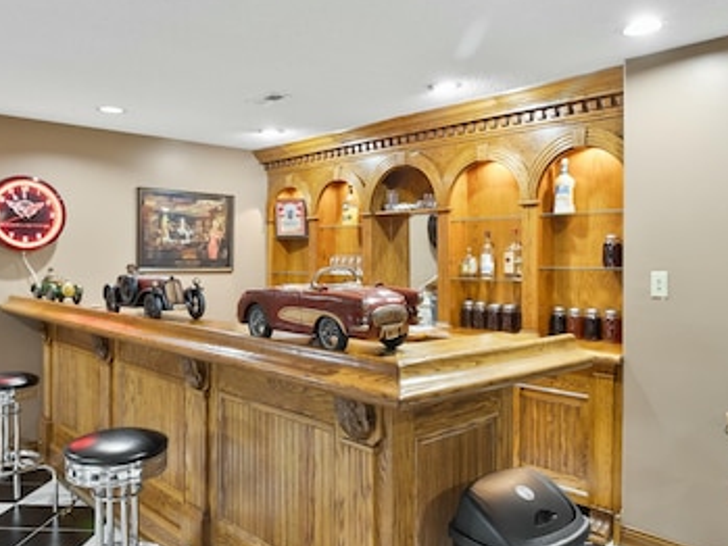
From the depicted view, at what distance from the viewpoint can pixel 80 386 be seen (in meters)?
3.87

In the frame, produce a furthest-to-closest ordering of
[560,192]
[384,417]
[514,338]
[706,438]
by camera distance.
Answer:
[560,192]
[706,438]
[514,338]
[384,417]

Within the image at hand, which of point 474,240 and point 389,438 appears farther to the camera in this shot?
point 474,240

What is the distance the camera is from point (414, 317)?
2.38 m

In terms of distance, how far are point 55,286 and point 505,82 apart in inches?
124

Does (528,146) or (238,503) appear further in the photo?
(528,146)

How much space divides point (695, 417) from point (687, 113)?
1.39 meters

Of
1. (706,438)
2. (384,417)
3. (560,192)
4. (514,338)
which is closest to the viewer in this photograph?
(384,417)

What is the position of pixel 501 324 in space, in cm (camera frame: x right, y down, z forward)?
(88, 33, 407)

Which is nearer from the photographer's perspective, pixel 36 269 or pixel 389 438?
pixel 389 438

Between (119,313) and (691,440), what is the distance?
9.32 feet

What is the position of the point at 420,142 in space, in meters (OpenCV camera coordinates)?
(0.39, -0.92, 4.47)

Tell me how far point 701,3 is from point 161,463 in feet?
8.84

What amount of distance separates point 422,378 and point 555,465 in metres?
2.10

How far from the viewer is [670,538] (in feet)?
9.79

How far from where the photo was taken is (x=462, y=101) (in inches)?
157

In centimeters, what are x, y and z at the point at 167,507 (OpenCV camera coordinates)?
(-96, 114, 299)

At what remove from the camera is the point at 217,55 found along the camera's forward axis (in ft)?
9.88

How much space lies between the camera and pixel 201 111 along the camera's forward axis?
4148 millimetres

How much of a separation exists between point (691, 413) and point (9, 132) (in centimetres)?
452

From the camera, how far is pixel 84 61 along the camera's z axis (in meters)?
3.08

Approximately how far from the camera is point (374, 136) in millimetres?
4718

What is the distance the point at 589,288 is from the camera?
3.83 metres
